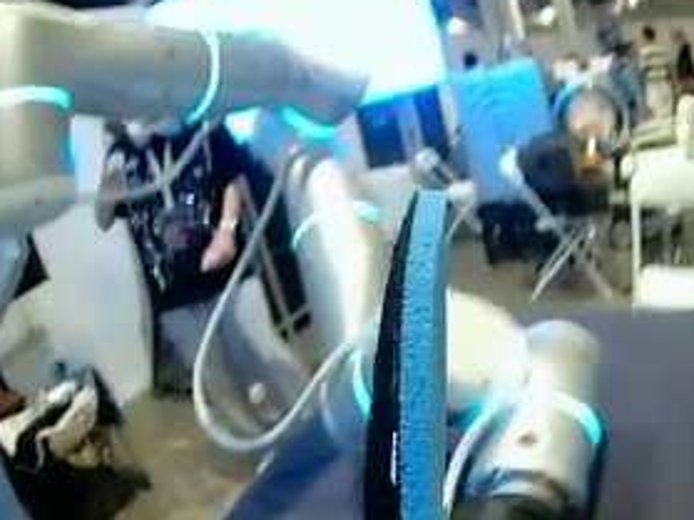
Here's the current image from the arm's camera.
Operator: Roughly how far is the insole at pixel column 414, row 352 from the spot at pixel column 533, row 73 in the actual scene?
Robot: 3.15 metres
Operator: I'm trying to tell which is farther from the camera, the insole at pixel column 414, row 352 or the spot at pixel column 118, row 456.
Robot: The spot at pixel column 118, row 456
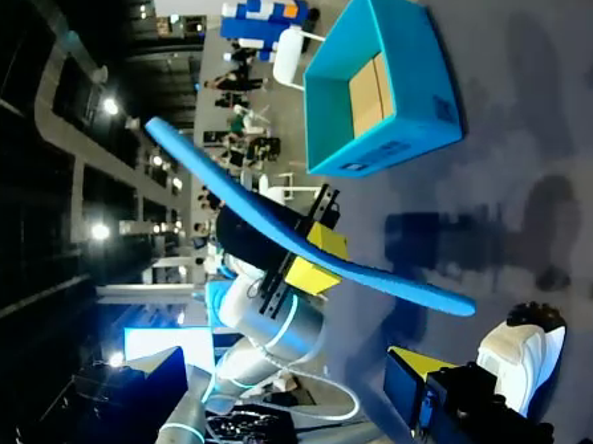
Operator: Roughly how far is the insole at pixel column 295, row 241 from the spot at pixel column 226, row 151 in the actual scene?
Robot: 6.44 metres
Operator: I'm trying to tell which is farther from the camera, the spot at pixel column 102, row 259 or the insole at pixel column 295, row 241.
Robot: The spot at pixel column 102, row 259
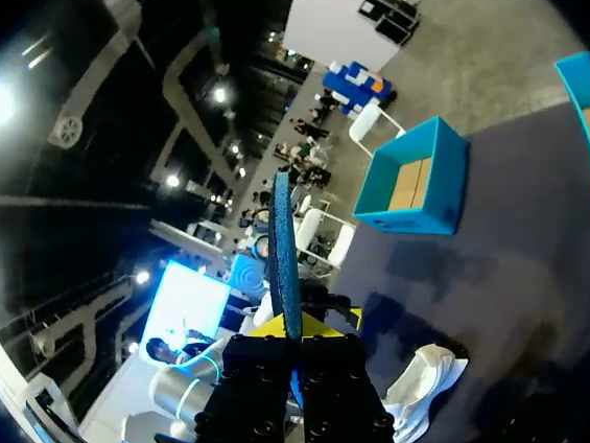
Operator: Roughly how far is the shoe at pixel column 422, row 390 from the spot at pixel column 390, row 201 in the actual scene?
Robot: 0.69 metres
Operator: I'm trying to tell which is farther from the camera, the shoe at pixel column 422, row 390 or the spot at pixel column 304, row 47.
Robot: The spot at pixel column 304, row 47
